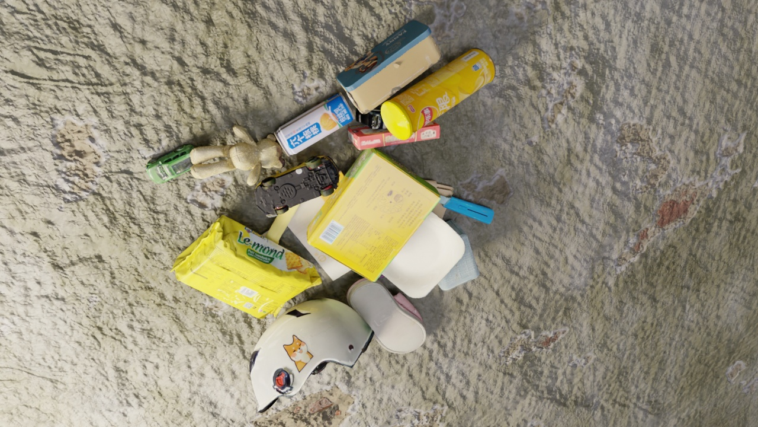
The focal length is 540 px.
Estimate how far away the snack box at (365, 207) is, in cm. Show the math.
Edge pixels: (405, 169), (338, 262)
True span ≈ 21.0 cm
Span in the image = √((405 - 338)² + (262 - 169)²) = 115 px
Distance = focal length · true span / span in the image = 540 · 21.0 / 115 = 98.6 cm
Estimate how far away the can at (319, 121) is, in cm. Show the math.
Edge pixels: (280, 145), (348, 105)
True span ≈ 13.7 cm
Span in the image = √((348 - 280)² + (145 - 105)²) = 79 px
Distance = focal length · true span / span in the image = 540 · 13.7 / 79 = 93.6 cm
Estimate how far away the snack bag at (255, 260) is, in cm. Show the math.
Edge pixels: (172, 268), (321, 282)
True span ≈ 27.9 cm
Span in the image = √((321 - 172)² + (282 - 268)²) = 150 px
Distance = focal length · true span / span in the image = 540 · 27.9 / 150 = 100.4 cm
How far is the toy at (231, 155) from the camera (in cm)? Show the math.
Edge pixels: (189, 152), (283, 164)
True span ≈ 15.9 cm
Span in the image = √((283 - 189)² + (164 - 152)²) = 95 px
Distance = focal length · true span / span in the image = 540 · 15.9 / 95 = 90.4 cm
